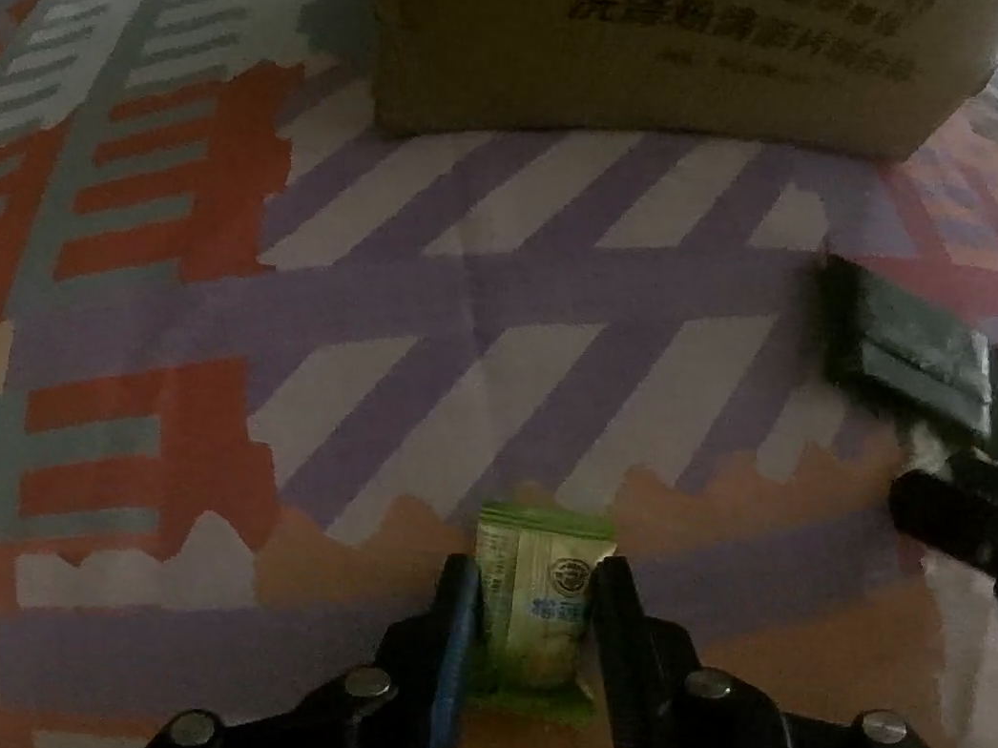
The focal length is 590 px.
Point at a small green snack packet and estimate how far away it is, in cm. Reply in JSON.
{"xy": [541, 606], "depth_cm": 11.5}
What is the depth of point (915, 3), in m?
0.120
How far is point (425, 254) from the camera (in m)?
0.153
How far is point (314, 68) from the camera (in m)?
0.174
